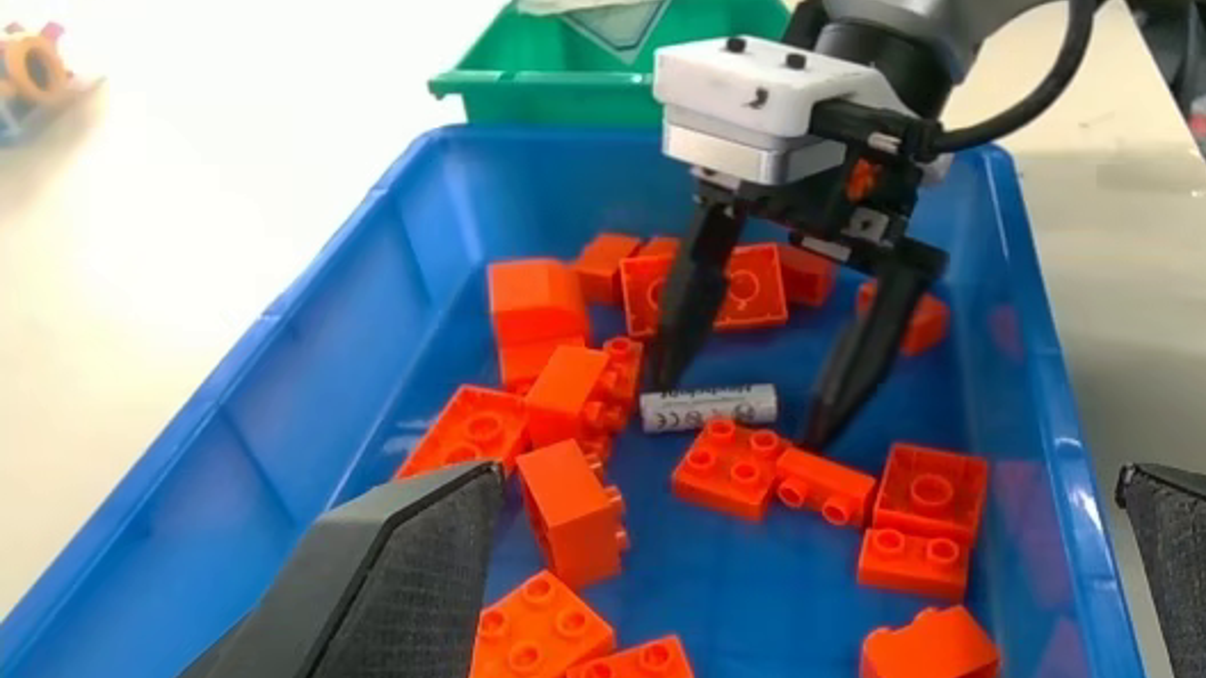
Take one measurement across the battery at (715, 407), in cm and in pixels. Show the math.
Physical size ≈ 4.5 cm
Edge pixels: (640, 414), (777, 402)
Size in the image = √((777 - 640)² + (414 - 402)²) = 138 px
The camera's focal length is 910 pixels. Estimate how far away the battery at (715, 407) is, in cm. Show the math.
Distance from the camera = focal length · physical size / size in the image = 910 · 4.5 / 138 = 29.7 cm
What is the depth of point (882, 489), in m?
0.264
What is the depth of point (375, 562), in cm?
7.1
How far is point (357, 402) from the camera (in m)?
0.296
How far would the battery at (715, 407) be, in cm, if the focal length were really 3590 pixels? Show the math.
Distance from the camera = focal length · physical size / size in the image = 3590 · 4.5 / 138 = 117.1 cm
